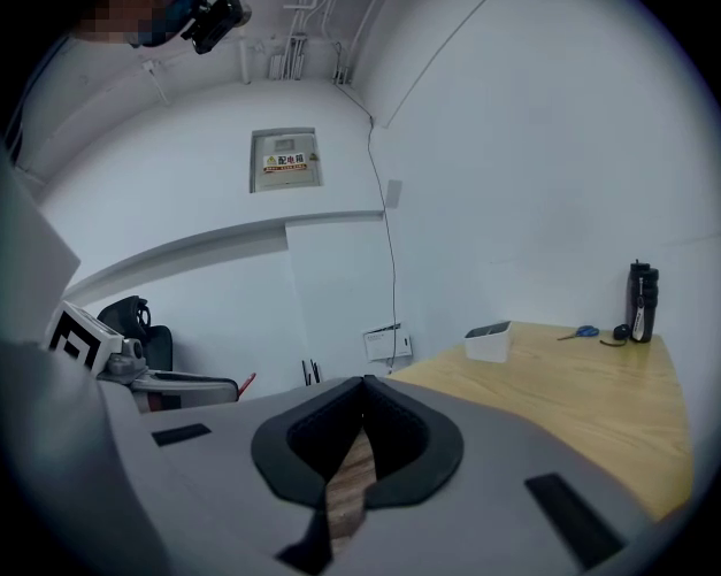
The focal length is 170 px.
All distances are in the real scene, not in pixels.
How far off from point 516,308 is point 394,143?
1213mm

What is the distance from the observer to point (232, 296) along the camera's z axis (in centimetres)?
92.4

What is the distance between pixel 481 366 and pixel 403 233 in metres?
0.970

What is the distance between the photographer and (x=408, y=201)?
1.013 metres

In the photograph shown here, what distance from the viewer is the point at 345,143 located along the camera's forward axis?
1.054 metres

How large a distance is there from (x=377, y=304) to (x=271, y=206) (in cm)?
87.9

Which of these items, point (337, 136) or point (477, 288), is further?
point (337, 136)

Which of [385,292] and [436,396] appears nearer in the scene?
[436,396]

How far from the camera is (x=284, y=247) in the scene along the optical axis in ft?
3.388

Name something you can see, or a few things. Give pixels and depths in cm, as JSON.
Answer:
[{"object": "box", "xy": [490, 338], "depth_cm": 35.0}]

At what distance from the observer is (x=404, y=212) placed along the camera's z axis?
1.081 m

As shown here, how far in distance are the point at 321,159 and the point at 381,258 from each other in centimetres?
78.6

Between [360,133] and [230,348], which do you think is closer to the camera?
[230,348]

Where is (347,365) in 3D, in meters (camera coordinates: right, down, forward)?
(-0.081, 0.487, 1.042)

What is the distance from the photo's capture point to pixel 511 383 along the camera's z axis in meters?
0.256

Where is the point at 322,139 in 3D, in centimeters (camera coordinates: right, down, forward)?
(-27.4, -105.5, 101.1)

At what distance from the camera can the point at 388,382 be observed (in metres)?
0.096

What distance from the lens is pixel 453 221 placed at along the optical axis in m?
0.742
